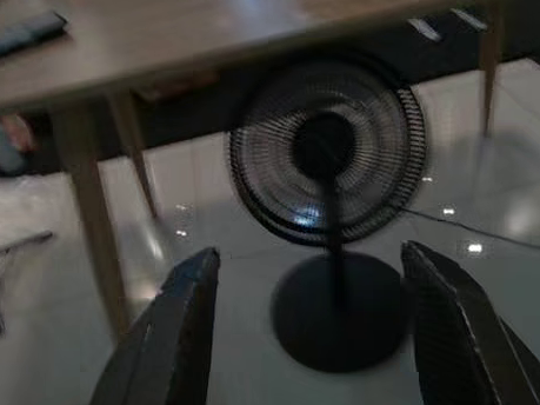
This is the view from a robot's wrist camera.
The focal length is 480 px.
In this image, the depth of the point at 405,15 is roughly 51 centimetres.
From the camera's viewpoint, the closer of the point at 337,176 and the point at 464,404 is the point at 464,404.
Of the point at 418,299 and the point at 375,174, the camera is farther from the point at 375,174.
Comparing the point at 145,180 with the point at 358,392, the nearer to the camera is the point at 358,392.
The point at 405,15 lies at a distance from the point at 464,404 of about 51 centimetres.
